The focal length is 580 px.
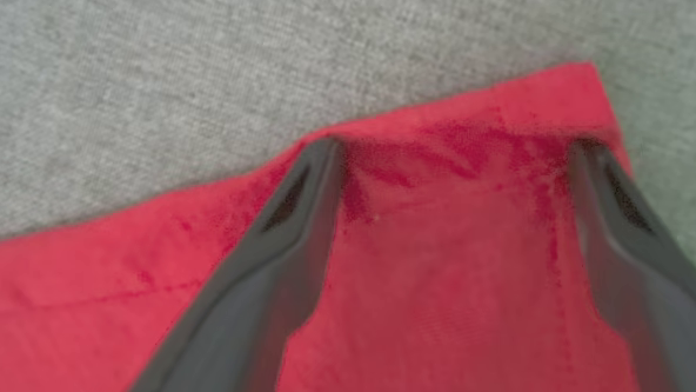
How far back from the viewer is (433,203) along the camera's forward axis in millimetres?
114

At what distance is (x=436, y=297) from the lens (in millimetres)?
111

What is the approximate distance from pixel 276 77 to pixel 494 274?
0.182ft

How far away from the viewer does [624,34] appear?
85 millimetres

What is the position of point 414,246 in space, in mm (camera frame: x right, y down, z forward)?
(13, 10, 113)

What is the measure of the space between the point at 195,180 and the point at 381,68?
0.042 metres

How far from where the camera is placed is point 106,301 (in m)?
0.133

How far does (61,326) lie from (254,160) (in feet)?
0.199

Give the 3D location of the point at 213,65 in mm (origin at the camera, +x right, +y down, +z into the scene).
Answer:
(-24, -24, 108)

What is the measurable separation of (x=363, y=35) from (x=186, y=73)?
35mm

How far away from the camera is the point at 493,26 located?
0.092m

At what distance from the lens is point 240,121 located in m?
0.110

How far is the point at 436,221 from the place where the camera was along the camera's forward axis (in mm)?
114

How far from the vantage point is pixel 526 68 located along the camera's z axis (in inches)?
3.61

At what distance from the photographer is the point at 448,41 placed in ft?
0.310

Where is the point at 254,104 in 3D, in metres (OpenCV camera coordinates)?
(-0.017, -0.017, 0.108)
